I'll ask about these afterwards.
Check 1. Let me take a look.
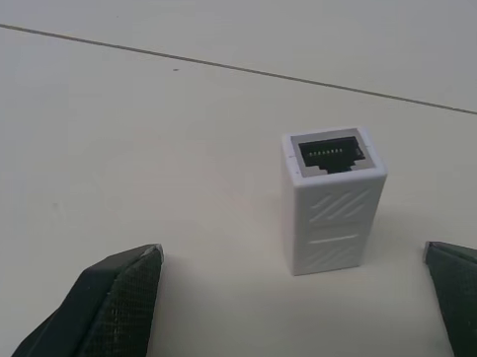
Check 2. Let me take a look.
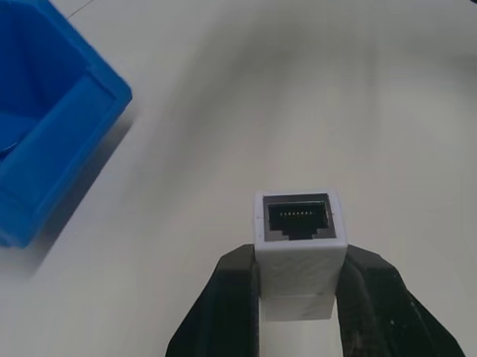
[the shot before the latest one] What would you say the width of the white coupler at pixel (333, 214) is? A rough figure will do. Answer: Around 19 mm.
